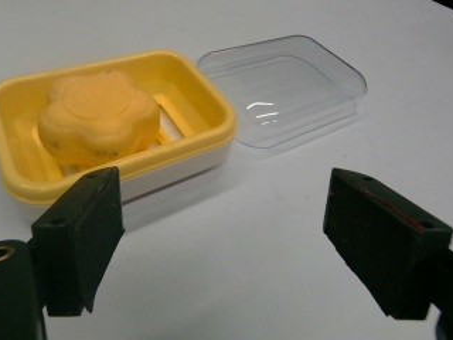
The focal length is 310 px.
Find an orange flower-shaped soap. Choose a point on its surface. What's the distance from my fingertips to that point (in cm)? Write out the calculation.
Where the fingertips would meet: pixel (220, 190), depth ≈ 11.4 cm
Orange flower-shaped soap: pixel (98, 119), depth ≈ 15.3 cm
Ahead = object depth - fingertip depth = 15.3 - 11.4 = 3.9 cm
Right of the fingertips ≈ -5.7 cm
Down from the fingertips ≈ -3.3 cm
Distance = √(ahead² + right² + down²) = √(3.9² + (-5.7)² + (-3.3)²) = 7.7 cm
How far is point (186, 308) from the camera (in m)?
0.146
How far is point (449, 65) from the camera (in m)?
0.336
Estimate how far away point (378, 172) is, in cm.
22.0
